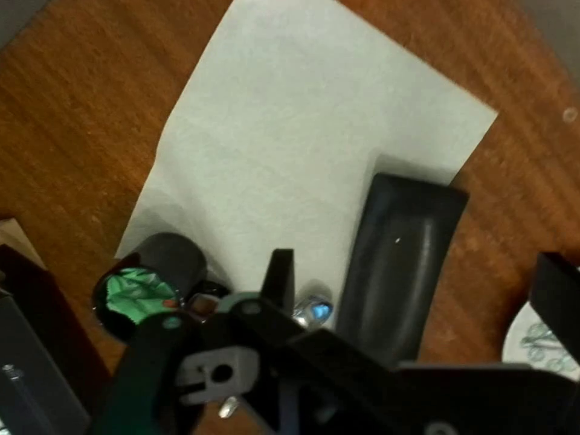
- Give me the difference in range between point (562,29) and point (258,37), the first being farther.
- 64.0 centimeters
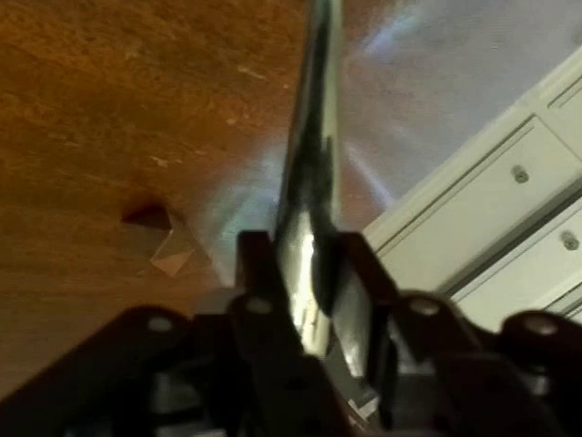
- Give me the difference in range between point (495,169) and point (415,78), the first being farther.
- 133.6 centimeters
